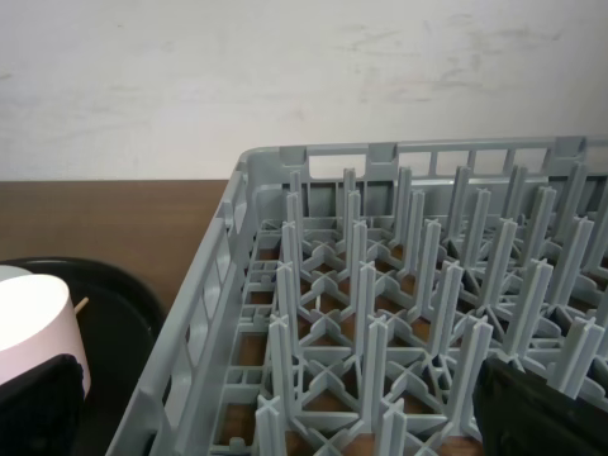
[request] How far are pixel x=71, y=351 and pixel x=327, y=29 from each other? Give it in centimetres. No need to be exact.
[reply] The distance is about 47 cm.
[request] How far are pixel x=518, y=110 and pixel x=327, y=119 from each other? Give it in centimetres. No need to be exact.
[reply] The distance is about 26 cm.
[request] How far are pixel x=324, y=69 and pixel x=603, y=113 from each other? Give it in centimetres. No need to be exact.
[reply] The distance is about 37 cm.
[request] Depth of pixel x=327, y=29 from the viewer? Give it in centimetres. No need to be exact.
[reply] About 54 cm.
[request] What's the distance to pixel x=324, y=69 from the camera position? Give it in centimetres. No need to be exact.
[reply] About 56 cm.
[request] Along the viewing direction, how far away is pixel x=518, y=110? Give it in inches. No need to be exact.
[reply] Looks like 22 in.
